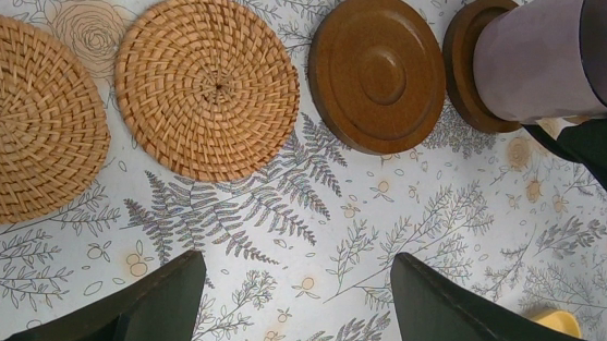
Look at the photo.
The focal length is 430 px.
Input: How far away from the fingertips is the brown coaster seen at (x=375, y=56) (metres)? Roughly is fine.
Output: approx. 0.19 m
